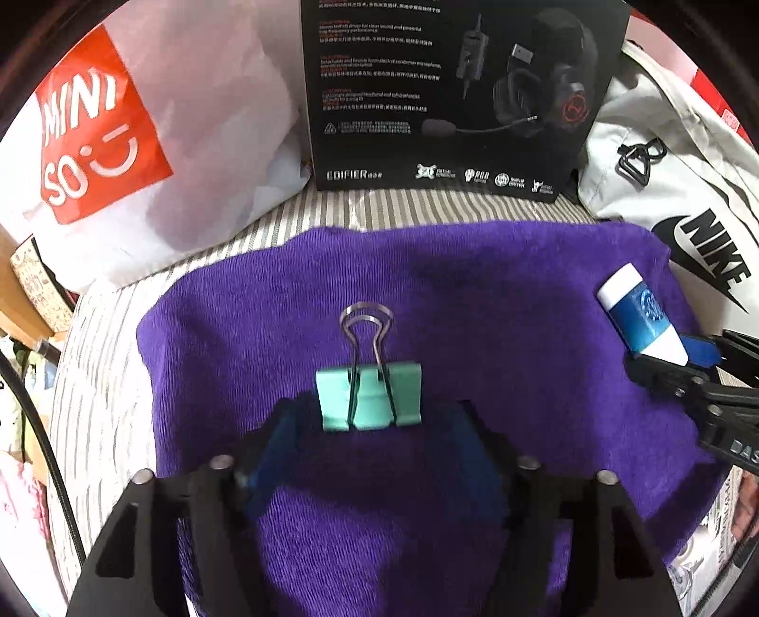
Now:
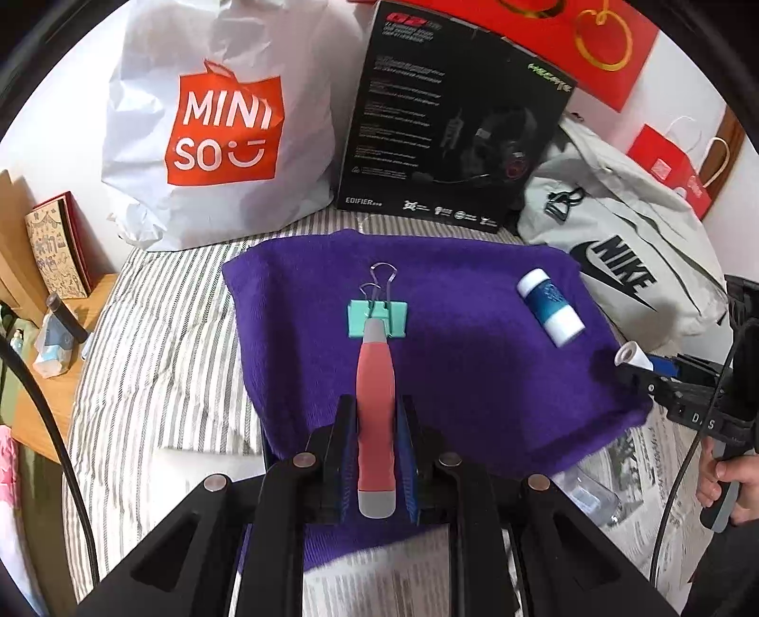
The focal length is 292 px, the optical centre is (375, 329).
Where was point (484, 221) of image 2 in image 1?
[536, 187]
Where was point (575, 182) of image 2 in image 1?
[650, 131]
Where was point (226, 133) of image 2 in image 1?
[75, 139]
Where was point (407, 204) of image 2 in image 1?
[421, 171]
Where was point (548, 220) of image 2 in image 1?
[621, 184]
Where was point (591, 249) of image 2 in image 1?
[680, 228]
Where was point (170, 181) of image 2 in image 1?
[59, 222]
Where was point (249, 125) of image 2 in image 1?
[93, 113]
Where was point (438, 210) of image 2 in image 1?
[468, 175]
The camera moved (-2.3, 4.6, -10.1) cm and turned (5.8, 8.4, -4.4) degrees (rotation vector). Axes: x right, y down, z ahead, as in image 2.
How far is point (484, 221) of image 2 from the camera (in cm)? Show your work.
Same point in image 1: (536, 187)
Lens distortion: too large to triangulate
Estimated depth ≈ 32.4 cm
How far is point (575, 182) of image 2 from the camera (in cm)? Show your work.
Same point in image 1: (650, 131)
Lens distortion: too large to triangulate
Estimated depth ≈ 25.8 cm
